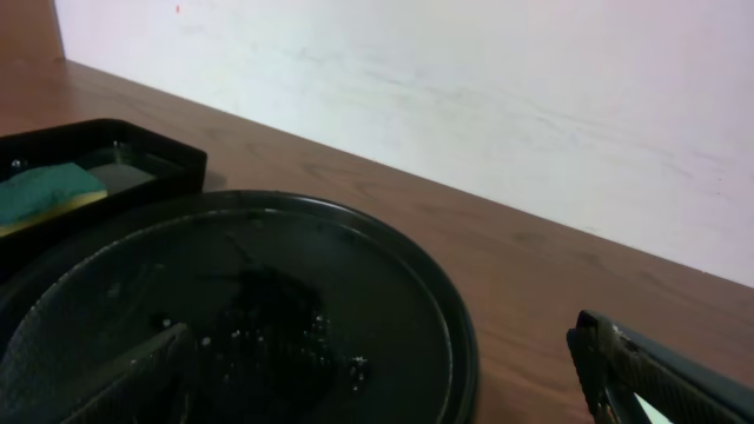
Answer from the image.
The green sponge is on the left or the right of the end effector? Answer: Left
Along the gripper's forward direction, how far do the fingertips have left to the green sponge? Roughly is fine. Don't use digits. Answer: Twenty-seven centimetres
